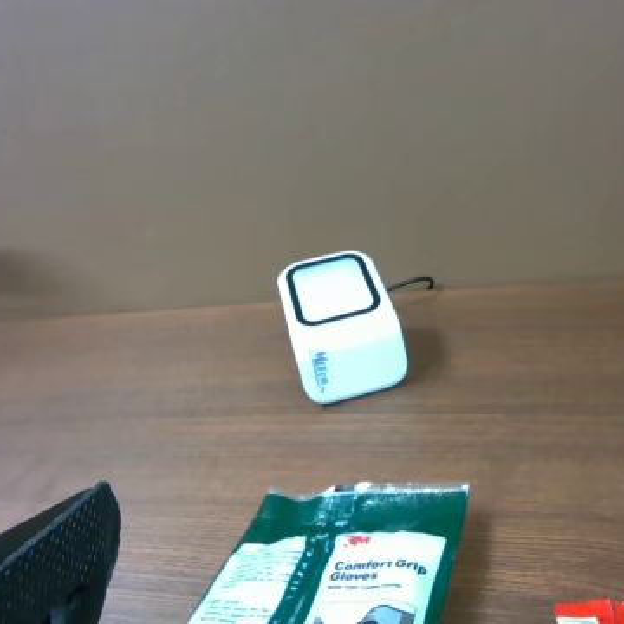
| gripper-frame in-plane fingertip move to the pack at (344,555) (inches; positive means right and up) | -1, -7 |
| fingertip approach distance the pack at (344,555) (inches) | 6 |
